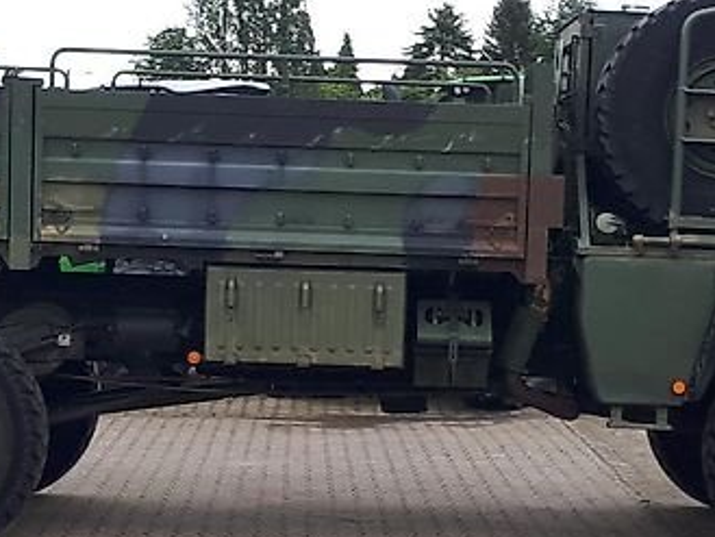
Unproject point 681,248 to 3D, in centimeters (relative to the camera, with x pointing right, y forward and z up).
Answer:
(154, 1001, 9)

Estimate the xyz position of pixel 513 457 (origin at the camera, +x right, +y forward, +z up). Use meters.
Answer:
(1.14, 15.21, -1.38)

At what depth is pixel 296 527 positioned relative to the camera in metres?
11.5

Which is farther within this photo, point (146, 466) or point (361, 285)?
point (146, 466)

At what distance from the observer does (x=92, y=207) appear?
9899 millimetres

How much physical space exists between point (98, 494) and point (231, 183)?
336cm

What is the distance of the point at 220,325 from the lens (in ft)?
33.0

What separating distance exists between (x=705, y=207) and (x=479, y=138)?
3.74 feet

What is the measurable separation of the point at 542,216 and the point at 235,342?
1.59m

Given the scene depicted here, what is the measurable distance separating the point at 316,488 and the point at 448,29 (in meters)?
5.63

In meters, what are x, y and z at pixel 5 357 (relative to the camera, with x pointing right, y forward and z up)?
(-1.69, 9.98, -0.43)

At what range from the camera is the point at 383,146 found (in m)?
9.95

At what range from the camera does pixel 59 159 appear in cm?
988

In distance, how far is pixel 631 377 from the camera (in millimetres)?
10022

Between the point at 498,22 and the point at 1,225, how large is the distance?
138 ft

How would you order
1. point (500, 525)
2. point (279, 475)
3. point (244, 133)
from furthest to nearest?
point (279, 475) > point (500, 525) > point (244, 133)

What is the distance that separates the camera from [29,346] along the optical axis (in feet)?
33.9

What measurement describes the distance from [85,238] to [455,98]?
6.45ft

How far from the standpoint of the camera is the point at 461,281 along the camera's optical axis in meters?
10.4

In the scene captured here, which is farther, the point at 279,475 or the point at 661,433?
the point at 279,475

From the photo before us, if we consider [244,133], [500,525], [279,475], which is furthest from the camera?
[279,475]

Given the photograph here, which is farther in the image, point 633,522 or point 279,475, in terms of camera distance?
point 279,475

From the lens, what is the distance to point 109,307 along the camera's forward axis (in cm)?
1050
